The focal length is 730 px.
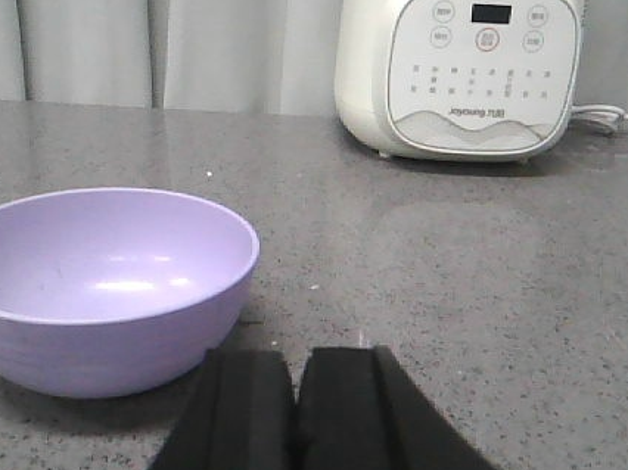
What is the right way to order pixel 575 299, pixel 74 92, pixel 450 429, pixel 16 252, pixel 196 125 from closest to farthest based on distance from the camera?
pixel 450 429
pixel 16 252
pixel 575 299
pixel 196 125
pixel 74 92

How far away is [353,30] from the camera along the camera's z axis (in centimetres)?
62.6

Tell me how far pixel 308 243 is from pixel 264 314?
97 millimetres

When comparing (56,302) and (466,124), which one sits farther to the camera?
(466,124)

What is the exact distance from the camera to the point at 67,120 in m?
0.70

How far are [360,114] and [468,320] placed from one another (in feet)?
0.92

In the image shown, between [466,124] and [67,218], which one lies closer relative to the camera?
[67,218]

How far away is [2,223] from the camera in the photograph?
0.34 metres

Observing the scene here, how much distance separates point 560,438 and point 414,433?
0.25 metres

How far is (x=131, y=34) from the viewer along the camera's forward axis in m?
0.74

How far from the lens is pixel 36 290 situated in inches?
13.75

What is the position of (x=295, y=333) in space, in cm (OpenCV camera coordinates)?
(-0.9, 5.0, 36.9)

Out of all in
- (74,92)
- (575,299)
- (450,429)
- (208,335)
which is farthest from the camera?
(74,92)

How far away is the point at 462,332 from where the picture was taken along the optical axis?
38.1 centimetres

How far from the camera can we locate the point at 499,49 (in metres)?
0.57

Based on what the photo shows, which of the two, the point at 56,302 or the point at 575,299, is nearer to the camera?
the point at 56,302

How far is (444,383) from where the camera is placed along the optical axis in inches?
13.29

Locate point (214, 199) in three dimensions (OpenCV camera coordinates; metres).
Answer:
(-0.073, -0.026, 0.532)

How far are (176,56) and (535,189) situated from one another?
385 millimetres

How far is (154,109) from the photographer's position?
76.1 centimetres

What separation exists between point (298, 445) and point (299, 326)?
28.7 cm

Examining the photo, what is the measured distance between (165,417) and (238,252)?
8.1cm

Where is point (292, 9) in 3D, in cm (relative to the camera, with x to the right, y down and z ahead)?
(-2.2, -23.0, 73.7)
